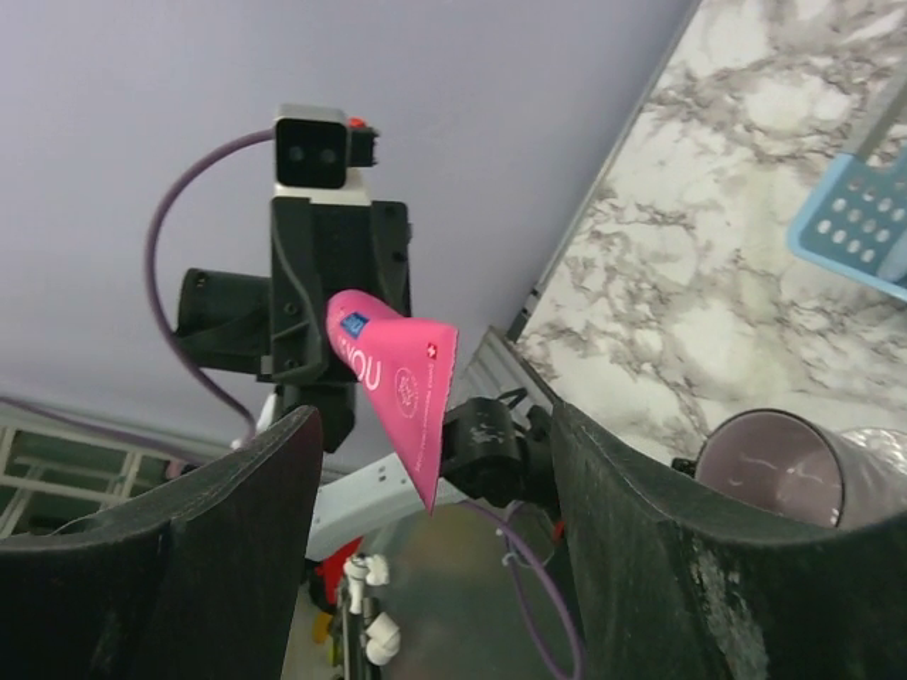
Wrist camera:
Prompt: If you had to point to where the blue basket near 848,230 is, would you point left or right of centre?
Response: Right.

Prompt: Is the horizontal gap from the blue basket near 848,230 to the right edge bigger than half the image width?
Response: No.

